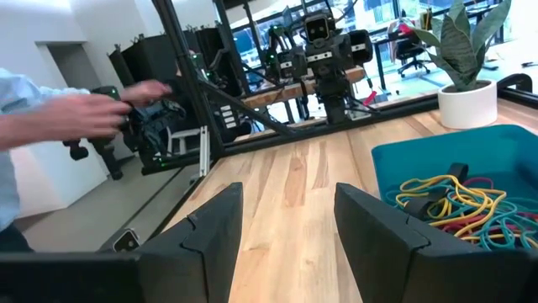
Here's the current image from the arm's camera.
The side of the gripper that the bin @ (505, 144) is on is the right.
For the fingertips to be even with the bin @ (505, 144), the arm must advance 25.5 cm.
